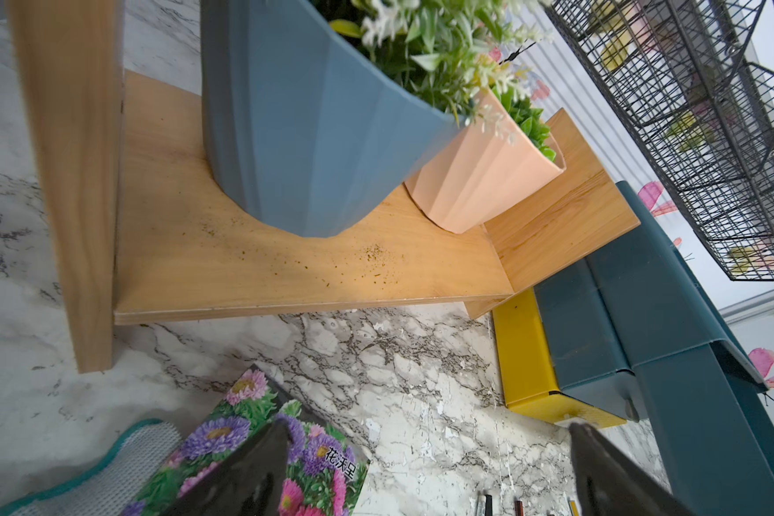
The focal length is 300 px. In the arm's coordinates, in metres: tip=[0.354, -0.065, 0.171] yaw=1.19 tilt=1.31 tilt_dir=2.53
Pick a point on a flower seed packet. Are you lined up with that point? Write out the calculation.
Flower seed packet: at (327, 463)
Spot straight below the gripper: (264, 500)
Offset right in the picture: about 0.030 m
Offset up in the picture: about 0.020 m
Picture right, in the arm's axes = (cos(yaw), sin(yaw)) = (cos(1.19), sin(1.19)) = (0.372, 0.928)
Picture up, in the arm's axes = (-sin(yaw), cos(yaw)) = (-0.928, 0.372)
Move = offset right * picture right + offset up * picture up = 0.030 * (0.372, 0.928) + 0.020 * (-0.928, 0.372) = (-0.007, 0.035) m
Goal = tip + move = (0.354, -0.065) + (-0.007, 0.035) = (0.347, -0.030) m
Length of the move = sqrt((-0.007)^2 + 0.035^2) = 0.036 m
Lined up (within 0.02 m)? 0.036 >= 0.02, so no
